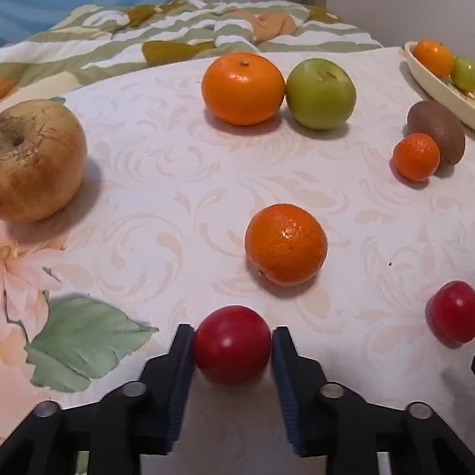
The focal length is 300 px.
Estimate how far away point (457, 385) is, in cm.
12.0
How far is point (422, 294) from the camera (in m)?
0.144
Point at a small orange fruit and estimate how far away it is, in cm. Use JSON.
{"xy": [285, 242], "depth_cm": 11.9}
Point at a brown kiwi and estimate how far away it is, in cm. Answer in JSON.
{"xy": [431, 117], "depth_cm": 17.3}
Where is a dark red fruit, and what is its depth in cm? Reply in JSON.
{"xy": [231, 342], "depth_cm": 10.4}
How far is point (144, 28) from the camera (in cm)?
70.8
